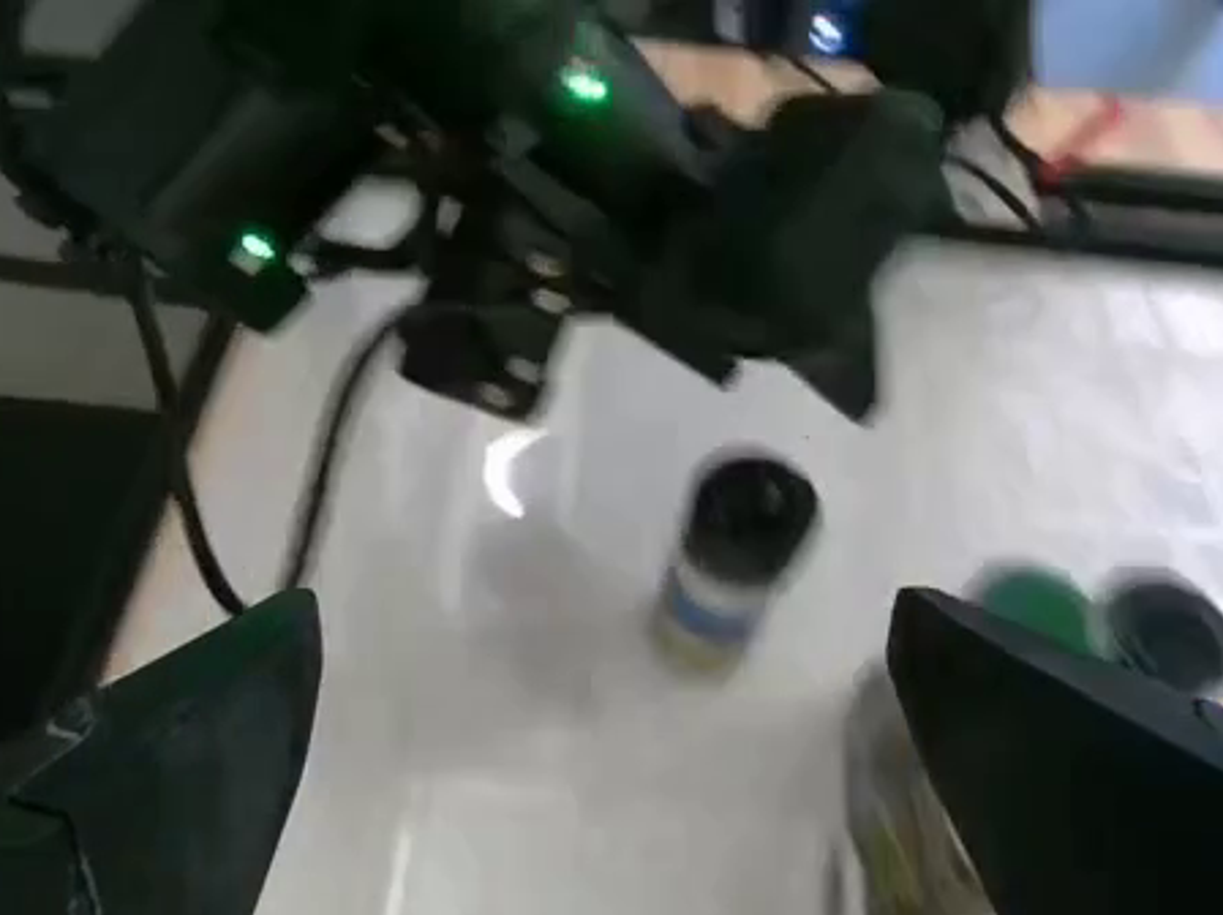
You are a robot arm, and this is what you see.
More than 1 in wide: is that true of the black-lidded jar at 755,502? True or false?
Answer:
true
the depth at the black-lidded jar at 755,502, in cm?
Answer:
29.6 cm
